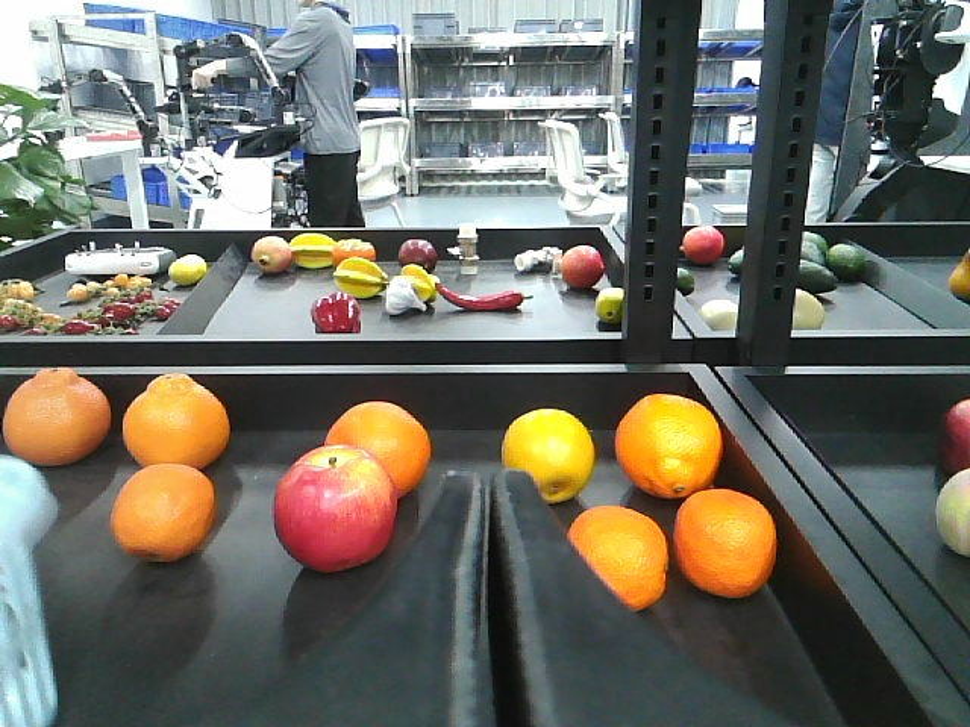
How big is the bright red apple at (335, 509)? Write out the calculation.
Physical size ≈ 9.5 cm
Opposite edges: (335, 446), (335, 570)
Size in pixels = 570 − 446 = 124 px
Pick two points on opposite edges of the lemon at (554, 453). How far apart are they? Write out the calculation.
Physical size ≈ 8.3 cm
Opposite edges: (514, 420), (587, 480)
Size in pixels = √((587 − 514)² + (480 − 420)²) = 94 px
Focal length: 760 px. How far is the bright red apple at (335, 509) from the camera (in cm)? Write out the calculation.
Depth = focal length × physical size ÷ size in pixels = 760 × 9.5 ÷ 124 = 58.2 cm
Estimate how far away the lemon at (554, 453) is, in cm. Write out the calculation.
Depth = focal length × physical size ÷ size in pixels = 760 × 8.3 ÷ 94 = 67.1 cm
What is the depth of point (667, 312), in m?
0.824
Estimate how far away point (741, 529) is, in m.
0.533
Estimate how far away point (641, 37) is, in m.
0.719
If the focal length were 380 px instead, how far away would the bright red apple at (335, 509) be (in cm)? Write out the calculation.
Depth = focal length × physical size ÷ size in pixels = 380 × 9.5 ÷ 124 = 29.1 cm
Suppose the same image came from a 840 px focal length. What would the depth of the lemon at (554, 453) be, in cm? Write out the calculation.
Depth = focal length × physical size ÷ size in pixels = 840 × 8.3 ÷ 94 = 74.2 cm
